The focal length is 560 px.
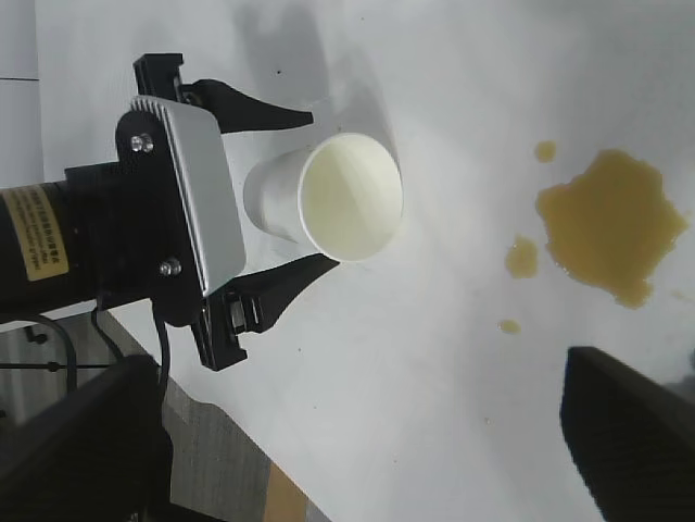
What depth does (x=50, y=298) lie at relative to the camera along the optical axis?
0.652 ft

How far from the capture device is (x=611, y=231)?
236mm

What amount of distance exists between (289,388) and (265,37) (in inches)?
9.48

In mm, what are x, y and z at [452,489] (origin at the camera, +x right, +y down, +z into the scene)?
(57, 137, 318)

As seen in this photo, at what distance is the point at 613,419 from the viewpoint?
0.309 ft

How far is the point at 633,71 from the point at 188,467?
2010mm

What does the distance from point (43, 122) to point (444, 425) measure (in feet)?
1.817

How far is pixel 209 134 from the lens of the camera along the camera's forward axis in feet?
0.647

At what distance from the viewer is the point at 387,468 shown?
1.147ft

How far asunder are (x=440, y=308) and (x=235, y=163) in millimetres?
194

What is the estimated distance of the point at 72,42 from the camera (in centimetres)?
54.8

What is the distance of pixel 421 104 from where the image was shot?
289 mm

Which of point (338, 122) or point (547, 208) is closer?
point (547, 208)

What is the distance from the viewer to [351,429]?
0.365 metres

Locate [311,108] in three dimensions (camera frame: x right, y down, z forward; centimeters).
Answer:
(-2.5, -8.7, 34.3)

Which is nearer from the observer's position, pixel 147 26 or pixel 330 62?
pixel 330 62

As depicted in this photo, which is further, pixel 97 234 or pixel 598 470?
pixel 97 234
